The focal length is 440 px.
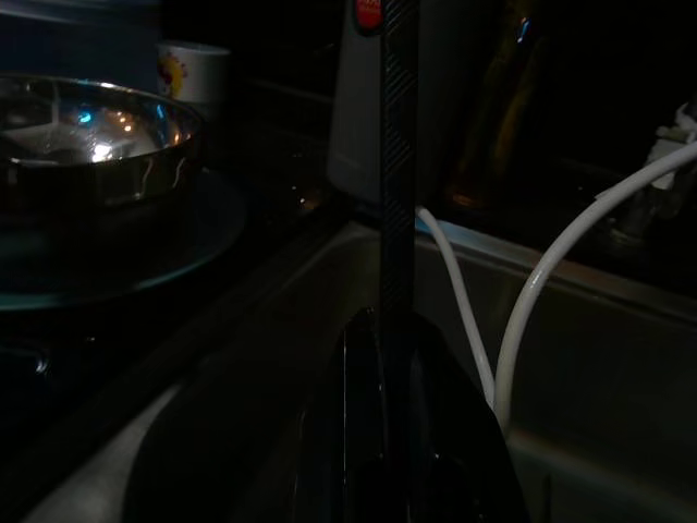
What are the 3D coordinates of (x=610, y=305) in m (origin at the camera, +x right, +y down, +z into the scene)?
(0.241, 0.048, 0.399)

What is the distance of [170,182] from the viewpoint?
226mm

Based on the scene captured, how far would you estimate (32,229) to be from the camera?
189 millimetres

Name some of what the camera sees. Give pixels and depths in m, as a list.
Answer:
- chopstick [393,218]: 0.082 m

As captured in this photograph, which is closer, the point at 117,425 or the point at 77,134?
the point at 117,425

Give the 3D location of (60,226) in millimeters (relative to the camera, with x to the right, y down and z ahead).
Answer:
(-127, -12, 194)

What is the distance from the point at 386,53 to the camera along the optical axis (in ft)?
0.257

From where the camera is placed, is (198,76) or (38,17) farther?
(198,76)

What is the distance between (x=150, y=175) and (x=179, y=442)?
0.437 ft

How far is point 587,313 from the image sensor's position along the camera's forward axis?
0.406 metres

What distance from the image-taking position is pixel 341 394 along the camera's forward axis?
7.2 centimetres

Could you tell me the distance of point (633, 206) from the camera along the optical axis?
1.340 ft

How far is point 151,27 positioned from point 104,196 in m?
0.411

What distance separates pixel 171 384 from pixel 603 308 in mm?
371

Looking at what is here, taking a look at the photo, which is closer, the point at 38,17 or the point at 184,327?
the point at 184,327

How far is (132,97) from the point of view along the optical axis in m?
0.280

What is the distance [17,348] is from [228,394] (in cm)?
11.3

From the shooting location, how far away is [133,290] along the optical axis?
8.11 inches
